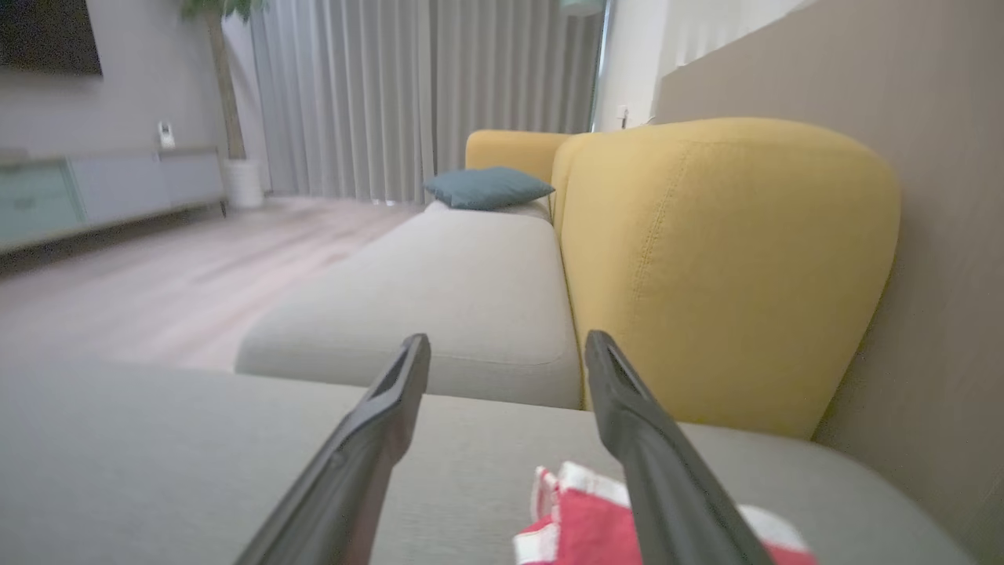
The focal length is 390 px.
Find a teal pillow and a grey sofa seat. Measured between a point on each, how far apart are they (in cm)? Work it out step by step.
Teal pillow: pixel (475, 189), depth ≈ 160.3 cm
Grey sofa seat: pixel (455, 279), depth ≈ 78.4 cm
Offset in the image plane ≈ 44.6 cm
Depth offset = 160.3 - 78.4 = 81.9 cm
Distance = sqrt(offset in the image plane^2 + depth offset^2) = sqrt(44.6^2 + 81.9^2) = 93.3 cm
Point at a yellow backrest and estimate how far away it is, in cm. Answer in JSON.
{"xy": [730, 226], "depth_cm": 41.1}
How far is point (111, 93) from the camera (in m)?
2.14
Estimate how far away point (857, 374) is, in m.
0.47
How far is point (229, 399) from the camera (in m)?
0.40
